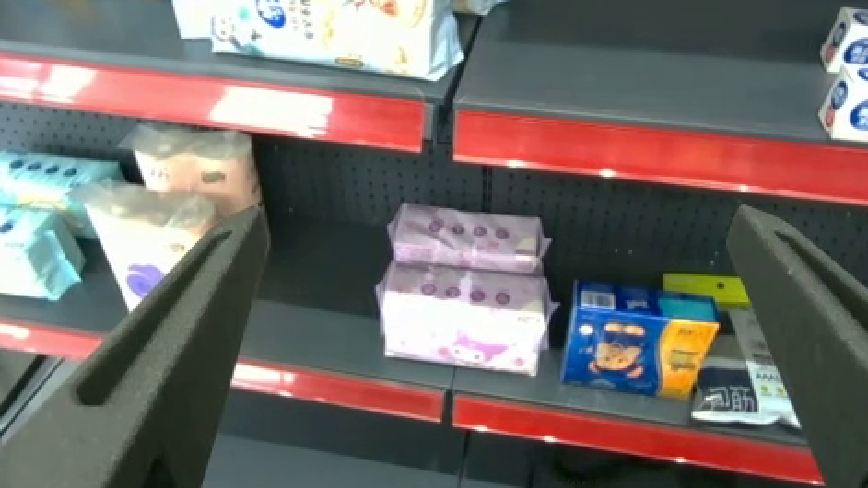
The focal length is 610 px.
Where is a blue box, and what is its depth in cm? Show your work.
Pixel: (616, 334)
Edge pixels: (569, 329), (707, 351)
Size in the image = √((707 - 569)² + (351 - 329)²) = 140 px
True size ≈ 16.0 cm
Depth = focal length × true size / size in the image = 610 × 16.0 / 140 = 69.7 cm
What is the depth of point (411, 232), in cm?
80.0
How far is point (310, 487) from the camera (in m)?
0.999
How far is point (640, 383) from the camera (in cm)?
74.2
